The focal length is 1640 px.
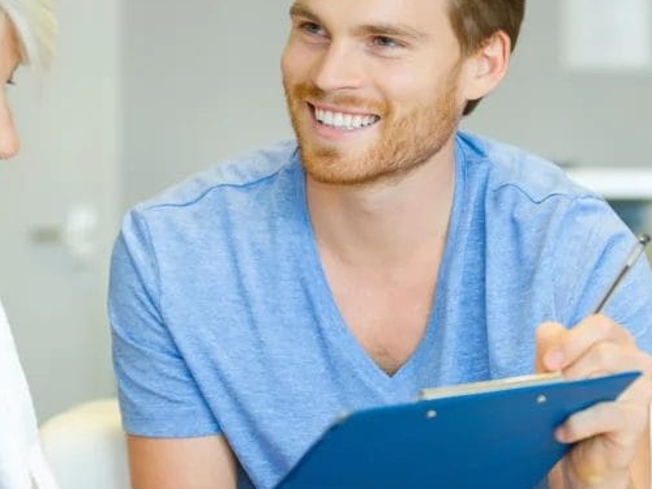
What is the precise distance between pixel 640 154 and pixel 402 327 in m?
2.66

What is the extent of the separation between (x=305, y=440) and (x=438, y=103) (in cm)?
40

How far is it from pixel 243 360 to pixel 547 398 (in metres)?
0.50

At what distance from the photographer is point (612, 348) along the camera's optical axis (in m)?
1.40

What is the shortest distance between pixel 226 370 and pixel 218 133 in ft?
8.17

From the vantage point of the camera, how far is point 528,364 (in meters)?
1.71

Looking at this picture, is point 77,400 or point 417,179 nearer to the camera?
point 417,179

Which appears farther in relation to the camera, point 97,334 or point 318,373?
point 97,334

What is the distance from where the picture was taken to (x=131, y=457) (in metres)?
1.74

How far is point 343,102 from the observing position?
1.75 m

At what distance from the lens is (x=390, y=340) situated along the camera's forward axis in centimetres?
177

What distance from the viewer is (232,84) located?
4.19 meters

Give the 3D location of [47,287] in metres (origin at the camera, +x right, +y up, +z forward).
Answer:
(-0.68, -0.11, 3.98)

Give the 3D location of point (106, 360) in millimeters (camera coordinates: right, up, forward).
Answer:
(-541, -286, 4015)

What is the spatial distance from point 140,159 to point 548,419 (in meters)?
2.86

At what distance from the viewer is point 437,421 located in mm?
1220

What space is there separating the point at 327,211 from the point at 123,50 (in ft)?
7.93

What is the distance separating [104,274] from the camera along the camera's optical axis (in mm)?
4010

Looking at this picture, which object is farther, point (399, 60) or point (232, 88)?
point (232, 88)

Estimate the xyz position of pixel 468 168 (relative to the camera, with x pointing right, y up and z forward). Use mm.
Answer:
(162, 86, 1864)

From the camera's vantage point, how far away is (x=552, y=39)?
4258 millimetres
